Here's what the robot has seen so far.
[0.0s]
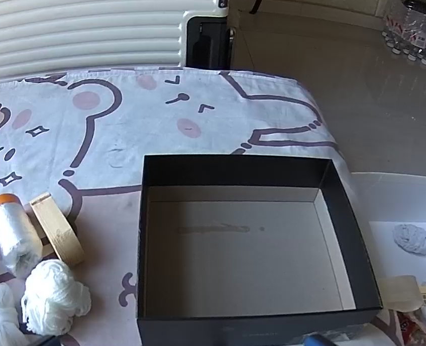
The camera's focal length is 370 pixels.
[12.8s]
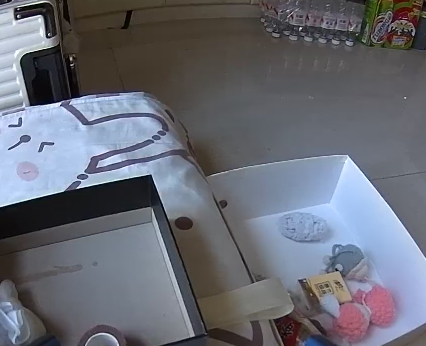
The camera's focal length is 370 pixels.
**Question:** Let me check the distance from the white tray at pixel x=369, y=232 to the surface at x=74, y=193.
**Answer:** Approximately 46.9 cm

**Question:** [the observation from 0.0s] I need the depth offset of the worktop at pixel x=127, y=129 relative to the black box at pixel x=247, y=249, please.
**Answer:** Approximately 13.6 cm

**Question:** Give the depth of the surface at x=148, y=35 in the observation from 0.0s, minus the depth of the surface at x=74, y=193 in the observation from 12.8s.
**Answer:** 25.4 cm

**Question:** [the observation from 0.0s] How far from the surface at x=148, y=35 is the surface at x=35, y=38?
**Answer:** Approximately 19.9 cm

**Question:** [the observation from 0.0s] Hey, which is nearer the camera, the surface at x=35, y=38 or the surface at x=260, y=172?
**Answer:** The surface at x=260, y=172

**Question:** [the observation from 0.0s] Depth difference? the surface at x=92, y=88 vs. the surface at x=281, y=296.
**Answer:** Approximately 24.1 cm

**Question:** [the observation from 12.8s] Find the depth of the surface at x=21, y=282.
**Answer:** Approximately 33.7 cm

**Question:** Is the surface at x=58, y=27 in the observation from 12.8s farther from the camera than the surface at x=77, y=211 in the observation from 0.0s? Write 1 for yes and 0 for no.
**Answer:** 1

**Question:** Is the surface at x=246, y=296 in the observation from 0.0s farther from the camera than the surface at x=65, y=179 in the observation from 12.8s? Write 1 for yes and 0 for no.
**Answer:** 0

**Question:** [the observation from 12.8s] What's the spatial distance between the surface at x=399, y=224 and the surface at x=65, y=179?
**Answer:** Approximately 48.4 cm

